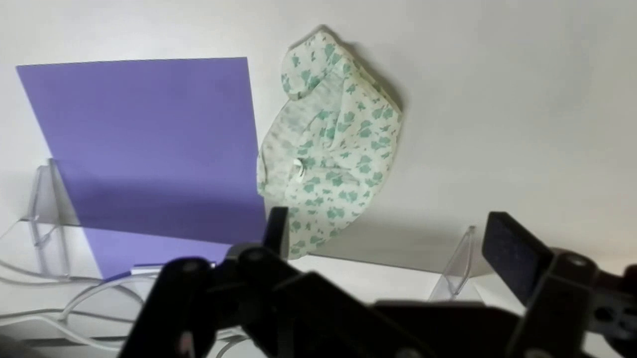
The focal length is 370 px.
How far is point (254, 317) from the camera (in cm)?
11.7
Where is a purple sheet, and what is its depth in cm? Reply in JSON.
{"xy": [149, 143], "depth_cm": 47.0}
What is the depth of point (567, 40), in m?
0.459
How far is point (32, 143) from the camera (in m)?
0.454
